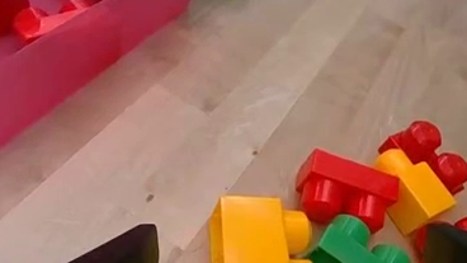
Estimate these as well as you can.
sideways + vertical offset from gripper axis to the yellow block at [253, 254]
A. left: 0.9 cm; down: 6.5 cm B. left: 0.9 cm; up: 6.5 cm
A. left: 0.9 cm; down: 6.5 cm
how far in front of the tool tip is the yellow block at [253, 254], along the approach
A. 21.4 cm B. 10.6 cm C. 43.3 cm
B. 10.6 cm
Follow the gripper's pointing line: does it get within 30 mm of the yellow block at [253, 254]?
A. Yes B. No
B. No
